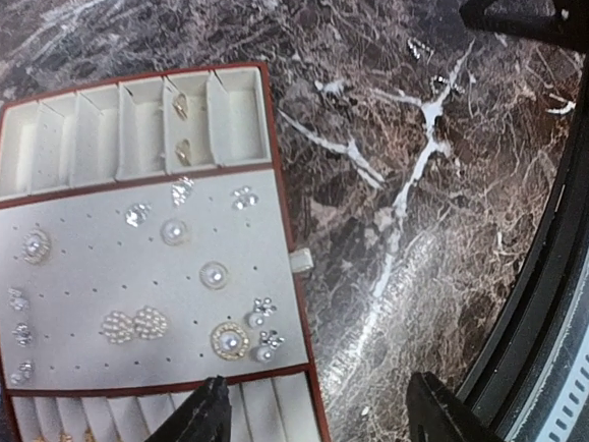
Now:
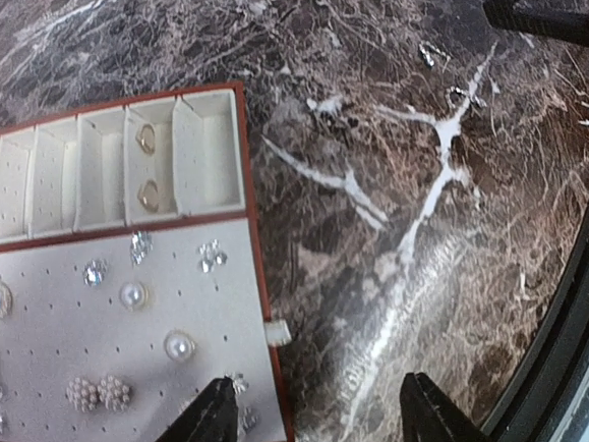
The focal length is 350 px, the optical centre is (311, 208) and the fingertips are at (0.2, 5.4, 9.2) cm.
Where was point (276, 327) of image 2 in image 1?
[300, 254]
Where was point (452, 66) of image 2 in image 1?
[435, 59]
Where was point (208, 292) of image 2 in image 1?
[240, 229]
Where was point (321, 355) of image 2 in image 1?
[332, 294]
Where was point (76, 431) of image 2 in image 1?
[108, 368]
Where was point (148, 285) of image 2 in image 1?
[187, 223]
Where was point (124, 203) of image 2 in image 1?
[163, 156]
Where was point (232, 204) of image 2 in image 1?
[260, 158]
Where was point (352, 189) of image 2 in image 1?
[354, 155]
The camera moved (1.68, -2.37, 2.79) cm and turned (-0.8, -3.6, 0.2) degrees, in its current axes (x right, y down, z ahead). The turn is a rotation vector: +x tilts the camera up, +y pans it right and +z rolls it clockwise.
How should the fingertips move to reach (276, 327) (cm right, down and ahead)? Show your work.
In image 1: (300, 254)
Lens distortion: small
With the camera's turn undone = (300, 254) rotated by (0.8, 3.6, -0.2) degrees = (322, 249)
Disparity in y = 249 - 327 = -78 px
Pixels from centre = 249 - 208 = 41 px
Depth = (focal length * move down - pixels from centre * move ahead) / disparity = (350 * (-2.37) - 41 * 2.79) / (-78) = (-829.5 - 114.39) / (-78) = -943.89 / (-78) = 12.1 cm
Right of the camera: about -1.3 cm
Down from the camera: about 4.3 cm
From the fingertips = (right, down, depth) - fingertips = (-1.3, 4.3, 12.1) - (0.2, 5.4, 9.2) = (-1.5, -1.1, 2.9) cm
Between the fingers? no
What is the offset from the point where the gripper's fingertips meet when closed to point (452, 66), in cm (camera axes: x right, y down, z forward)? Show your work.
In image 1: (435, 59)
Lens distortion: too large to triangulate
Estimated depth: about 19.4 cm
Right of the camera: about 8.8 cm
Down from the camera: about -8.8 cm
From the fingertips = (right, down, depth) - fingertips = (8.8, -8.8, 19.4) - (0.2, 5.4, 9.2) = (8.6, -14.2, 10.2) cm
Between the fingers? no
